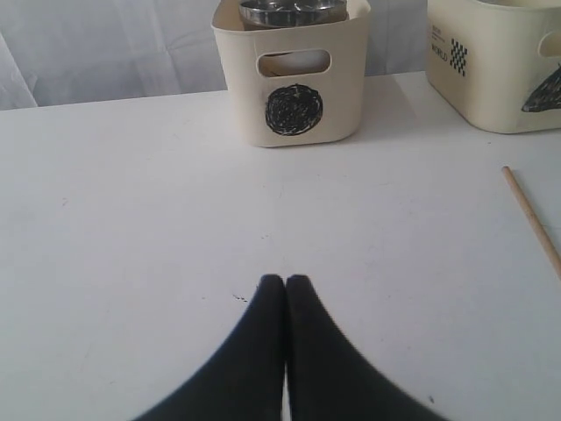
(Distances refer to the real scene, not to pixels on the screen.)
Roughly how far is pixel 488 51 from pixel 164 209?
379 millimetres

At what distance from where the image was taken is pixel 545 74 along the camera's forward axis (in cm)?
45.0

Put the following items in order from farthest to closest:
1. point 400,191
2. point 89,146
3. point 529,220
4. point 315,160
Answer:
1. point 89,146
2. point 315,160
3. point 400,191
4. point 529,220

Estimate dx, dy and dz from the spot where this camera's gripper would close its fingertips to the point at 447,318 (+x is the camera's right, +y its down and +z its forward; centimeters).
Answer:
(11.5, 5.7, 18.2)

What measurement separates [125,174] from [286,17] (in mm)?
255

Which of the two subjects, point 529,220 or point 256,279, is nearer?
point 256,279

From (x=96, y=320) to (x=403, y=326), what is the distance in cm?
22.6

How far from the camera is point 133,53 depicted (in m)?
0.748

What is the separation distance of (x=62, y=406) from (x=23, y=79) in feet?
2.235

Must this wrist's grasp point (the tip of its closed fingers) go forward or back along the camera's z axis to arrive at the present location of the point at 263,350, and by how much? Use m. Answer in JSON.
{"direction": "back", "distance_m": 0.040}

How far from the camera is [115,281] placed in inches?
14.30

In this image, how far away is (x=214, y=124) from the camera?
0.609m

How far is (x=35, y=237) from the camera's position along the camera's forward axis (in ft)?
1.398

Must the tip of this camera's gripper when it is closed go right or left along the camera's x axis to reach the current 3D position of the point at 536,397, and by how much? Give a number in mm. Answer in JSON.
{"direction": "right", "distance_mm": 147}

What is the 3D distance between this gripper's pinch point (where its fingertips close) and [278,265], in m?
0.242

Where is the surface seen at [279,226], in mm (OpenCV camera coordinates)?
(0, 33, 404)

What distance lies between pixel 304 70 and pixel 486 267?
0.874 ft

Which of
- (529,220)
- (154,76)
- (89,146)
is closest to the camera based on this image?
(529,220)

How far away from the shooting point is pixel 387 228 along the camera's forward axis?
0.388 metres

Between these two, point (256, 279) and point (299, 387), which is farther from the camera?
point (256, 279)

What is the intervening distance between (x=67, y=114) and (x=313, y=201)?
0.467 meters

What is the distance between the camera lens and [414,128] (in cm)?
54.4

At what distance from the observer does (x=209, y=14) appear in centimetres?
71.2

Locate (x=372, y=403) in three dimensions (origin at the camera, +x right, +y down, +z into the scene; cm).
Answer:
(1.3, 3.1, 6.3)

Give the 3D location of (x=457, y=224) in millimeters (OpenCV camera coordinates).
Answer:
(158, 30, 385)

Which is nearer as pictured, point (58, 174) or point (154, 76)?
point (58, 174)

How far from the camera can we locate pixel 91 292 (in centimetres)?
35.4
